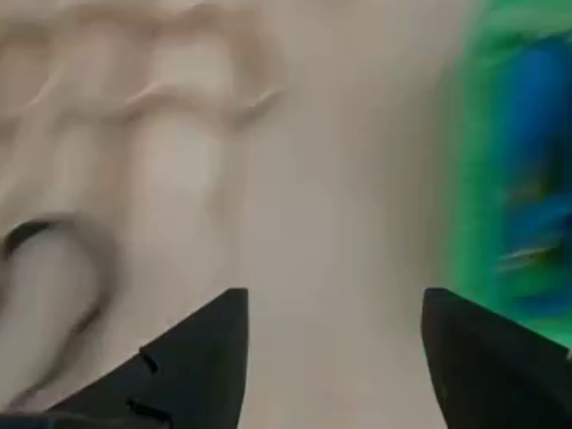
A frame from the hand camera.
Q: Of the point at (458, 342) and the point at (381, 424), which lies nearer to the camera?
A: The point at (458, 342).
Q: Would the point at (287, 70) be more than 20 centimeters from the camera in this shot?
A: Yes.
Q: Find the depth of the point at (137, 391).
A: 6 centimeters.
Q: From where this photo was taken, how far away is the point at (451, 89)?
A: 27 centimeters.
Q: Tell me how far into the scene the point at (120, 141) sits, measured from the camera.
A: 24 centimeters.
